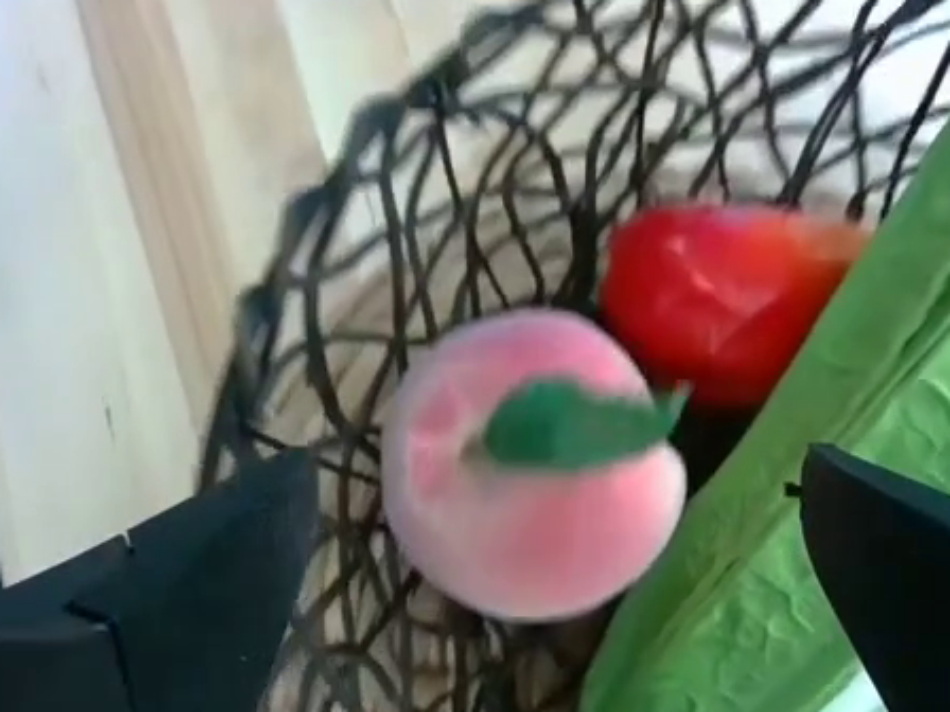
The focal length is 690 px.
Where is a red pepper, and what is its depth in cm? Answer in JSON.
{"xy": [734, 297], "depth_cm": 19.4}
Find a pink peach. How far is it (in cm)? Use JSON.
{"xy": [533, 488], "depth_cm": 15.2}
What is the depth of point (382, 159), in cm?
26.6
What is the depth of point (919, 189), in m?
0.168
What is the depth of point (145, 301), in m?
0.242
